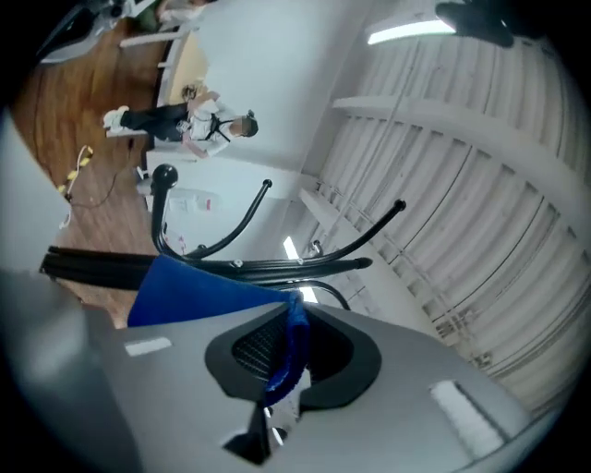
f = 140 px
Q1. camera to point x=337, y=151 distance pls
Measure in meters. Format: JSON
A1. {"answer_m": 2.12}

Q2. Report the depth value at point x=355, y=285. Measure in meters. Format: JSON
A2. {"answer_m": 1.75}

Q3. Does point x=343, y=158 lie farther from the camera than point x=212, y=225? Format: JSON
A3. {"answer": false}

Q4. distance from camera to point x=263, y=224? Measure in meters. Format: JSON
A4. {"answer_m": 3.03}

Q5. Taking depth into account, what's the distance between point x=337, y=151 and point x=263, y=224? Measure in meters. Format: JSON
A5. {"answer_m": 2.08}

